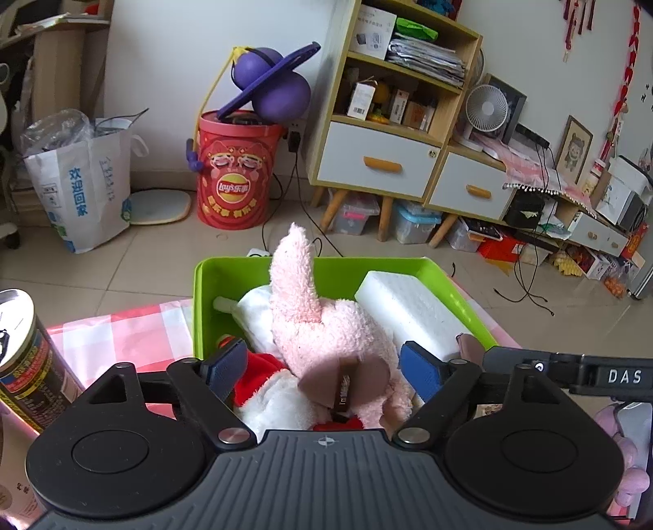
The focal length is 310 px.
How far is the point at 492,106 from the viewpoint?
0.869 metres

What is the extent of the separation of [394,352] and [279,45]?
1024mm

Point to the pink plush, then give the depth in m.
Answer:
[327, 330], 0.182 m

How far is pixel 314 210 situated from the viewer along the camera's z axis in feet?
3.651

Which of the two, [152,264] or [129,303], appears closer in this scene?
[129,303]

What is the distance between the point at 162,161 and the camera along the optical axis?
0.977m

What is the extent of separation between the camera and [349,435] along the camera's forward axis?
0.199 feet

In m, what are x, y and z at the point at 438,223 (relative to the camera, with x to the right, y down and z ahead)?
(0.430, -0.201, 1.104)

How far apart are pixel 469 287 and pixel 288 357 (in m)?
0.983

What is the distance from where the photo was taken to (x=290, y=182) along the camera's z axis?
42.56 inches

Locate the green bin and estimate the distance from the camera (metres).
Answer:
(200, 294), 0.217 metres

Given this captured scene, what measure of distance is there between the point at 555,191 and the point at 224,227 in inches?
53.02

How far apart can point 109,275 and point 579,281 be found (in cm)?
225.7

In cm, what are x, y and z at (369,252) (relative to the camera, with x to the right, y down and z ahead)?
(15.0, -8.0, 103.3)

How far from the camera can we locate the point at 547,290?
116.9cm

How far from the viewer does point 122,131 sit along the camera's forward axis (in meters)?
0.664

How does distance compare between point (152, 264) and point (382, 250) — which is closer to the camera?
point (152, 264)

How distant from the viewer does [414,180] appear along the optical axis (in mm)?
917
